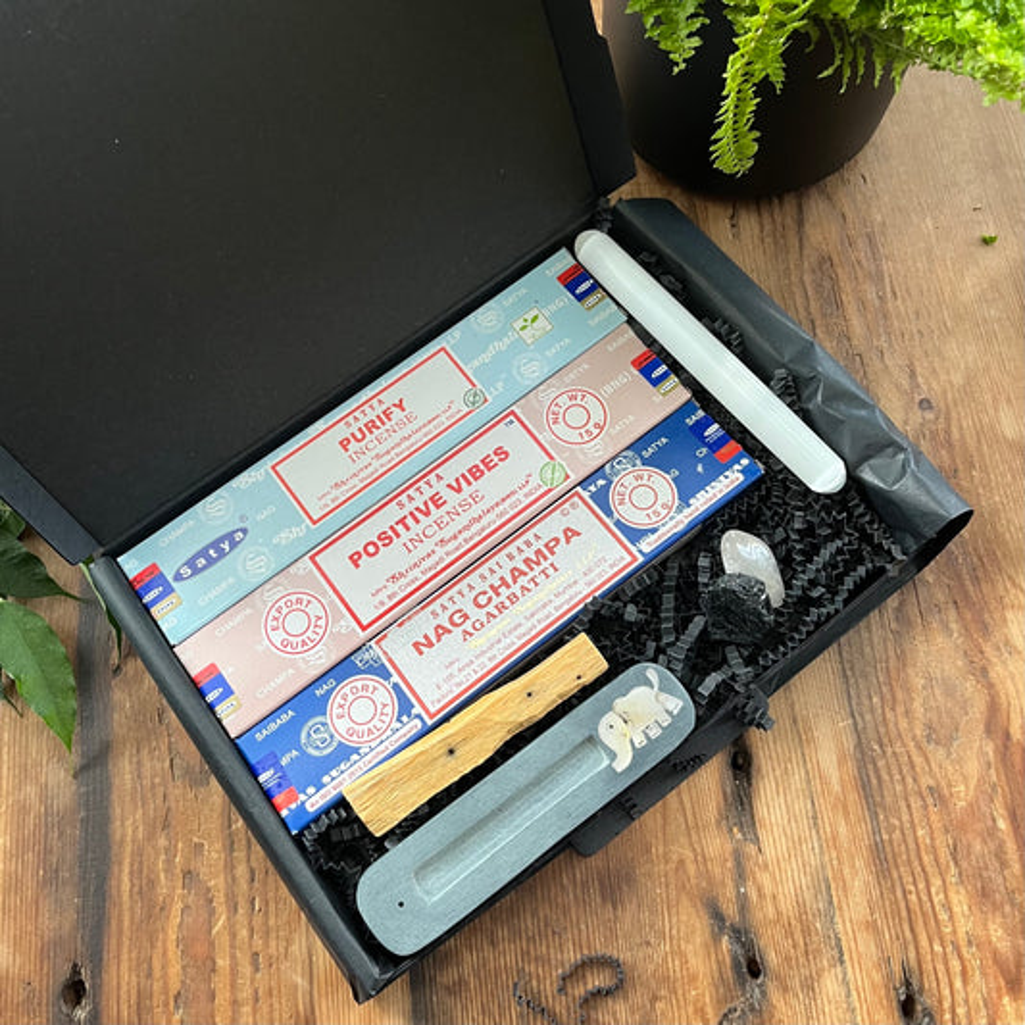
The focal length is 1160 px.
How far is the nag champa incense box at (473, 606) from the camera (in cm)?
56.7
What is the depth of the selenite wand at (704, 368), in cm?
59.4
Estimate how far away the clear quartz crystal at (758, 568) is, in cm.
56.7
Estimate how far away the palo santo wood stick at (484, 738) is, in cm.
53.8
